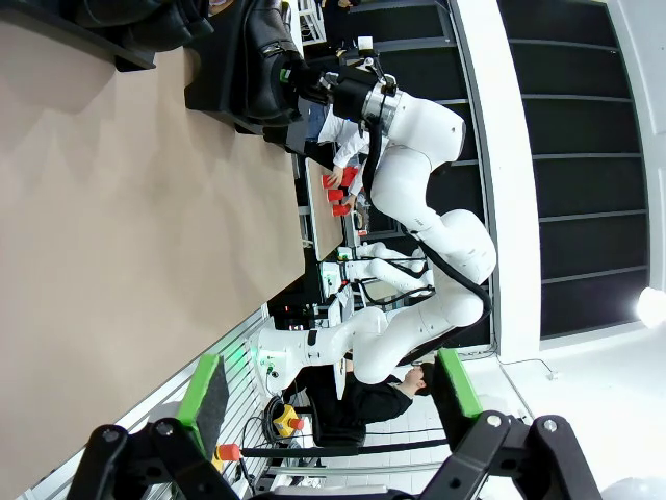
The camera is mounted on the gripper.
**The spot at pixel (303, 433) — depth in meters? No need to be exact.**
I'd say 1.3 m.

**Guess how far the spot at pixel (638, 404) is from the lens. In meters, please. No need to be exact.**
Roughly 2.5 m from the viewpoint.

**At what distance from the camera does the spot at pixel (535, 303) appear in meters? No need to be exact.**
I'd say 3.9 m.

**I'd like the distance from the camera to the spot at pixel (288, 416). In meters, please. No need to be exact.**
Close to 1.1 m.

